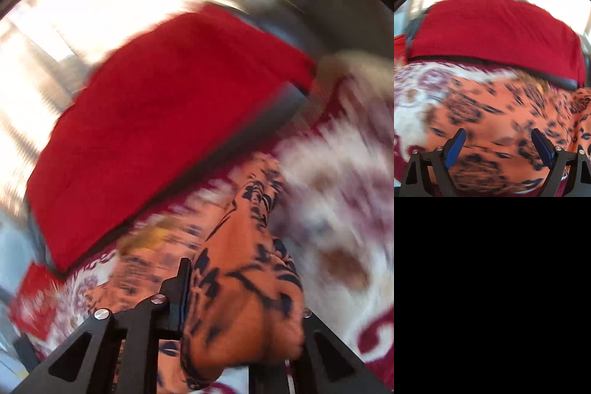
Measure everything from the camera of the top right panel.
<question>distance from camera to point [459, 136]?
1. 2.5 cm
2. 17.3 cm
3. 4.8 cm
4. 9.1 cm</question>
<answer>4</answer>
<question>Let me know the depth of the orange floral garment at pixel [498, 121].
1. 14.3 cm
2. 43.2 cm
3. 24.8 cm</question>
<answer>1</answer>
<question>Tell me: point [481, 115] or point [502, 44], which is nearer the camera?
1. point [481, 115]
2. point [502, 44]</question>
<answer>1</answer>
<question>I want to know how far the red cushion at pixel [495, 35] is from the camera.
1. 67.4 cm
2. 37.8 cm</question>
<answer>2</answer>
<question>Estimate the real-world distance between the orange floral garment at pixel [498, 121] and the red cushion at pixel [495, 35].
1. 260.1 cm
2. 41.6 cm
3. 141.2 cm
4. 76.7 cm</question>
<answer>2</answer>
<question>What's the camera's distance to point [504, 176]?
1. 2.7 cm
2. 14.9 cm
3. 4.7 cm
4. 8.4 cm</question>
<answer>4</answer>
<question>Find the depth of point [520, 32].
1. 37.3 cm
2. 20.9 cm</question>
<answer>1</answer>
